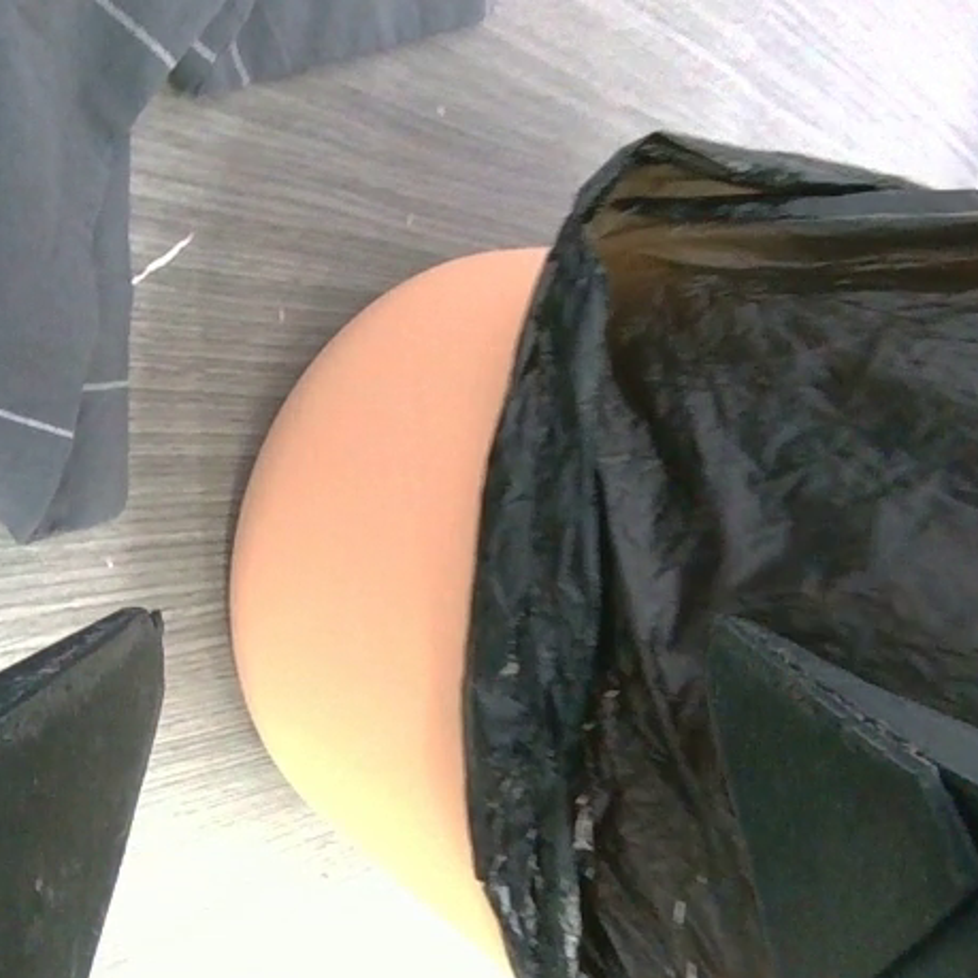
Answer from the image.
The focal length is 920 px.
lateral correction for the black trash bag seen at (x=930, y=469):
Right by 8 cm
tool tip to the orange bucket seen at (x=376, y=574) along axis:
4 cm
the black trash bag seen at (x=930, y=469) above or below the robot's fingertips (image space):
Above
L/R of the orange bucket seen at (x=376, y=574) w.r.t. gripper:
Left
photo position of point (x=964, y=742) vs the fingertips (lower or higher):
Lower
